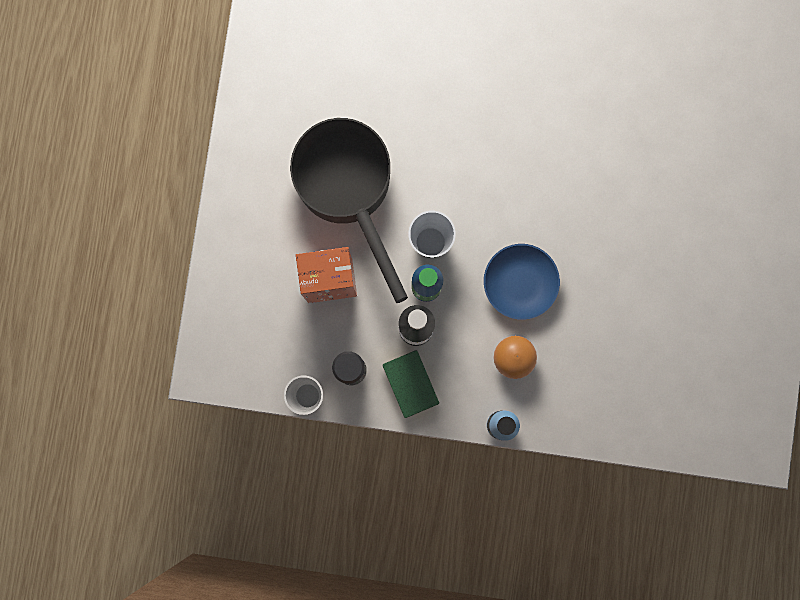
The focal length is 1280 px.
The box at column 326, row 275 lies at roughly 206 centimeters from the camera.
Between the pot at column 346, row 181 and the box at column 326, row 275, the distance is 25 centimeters.
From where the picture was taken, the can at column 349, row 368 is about 209 centimeters away.
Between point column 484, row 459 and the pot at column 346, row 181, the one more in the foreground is the pot at column 346, row 181.
